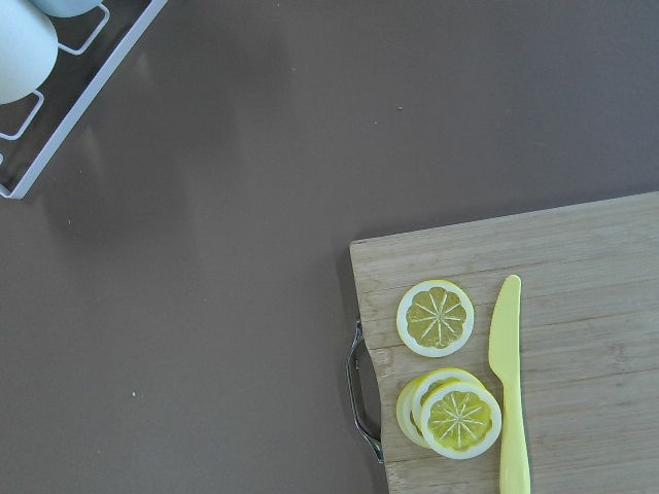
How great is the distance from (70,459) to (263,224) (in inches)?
9.75

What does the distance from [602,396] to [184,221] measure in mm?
340

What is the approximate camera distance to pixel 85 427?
1.266 ft

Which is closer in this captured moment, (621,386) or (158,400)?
(621,386)

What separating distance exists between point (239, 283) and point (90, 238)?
0.126 m

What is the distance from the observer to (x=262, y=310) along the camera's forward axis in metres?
0.376

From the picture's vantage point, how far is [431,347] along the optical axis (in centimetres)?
34.8

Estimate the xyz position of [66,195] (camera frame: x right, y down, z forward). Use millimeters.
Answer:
(-211, -44, 384)

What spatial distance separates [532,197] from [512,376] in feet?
0.439

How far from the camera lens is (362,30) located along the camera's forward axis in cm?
36.7

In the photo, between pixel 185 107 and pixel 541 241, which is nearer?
pixel 541 241

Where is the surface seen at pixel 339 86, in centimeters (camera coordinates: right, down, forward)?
(0.7, -12.6, 36.9)

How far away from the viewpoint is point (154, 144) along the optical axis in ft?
1.241

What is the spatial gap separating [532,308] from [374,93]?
0.199m

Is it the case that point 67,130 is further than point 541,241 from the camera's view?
Yes

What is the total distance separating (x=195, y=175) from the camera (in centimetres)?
37.7

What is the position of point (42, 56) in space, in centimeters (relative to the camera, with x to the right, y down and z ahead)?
(-17.7, -12.0, 29.4)

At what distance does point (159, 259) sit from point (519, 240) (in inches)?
10.84

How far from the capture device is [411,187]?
36.7 cm

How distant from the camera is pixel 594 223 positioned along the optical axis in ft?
1.131

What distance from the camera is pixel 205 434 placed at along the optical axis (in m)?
0.380
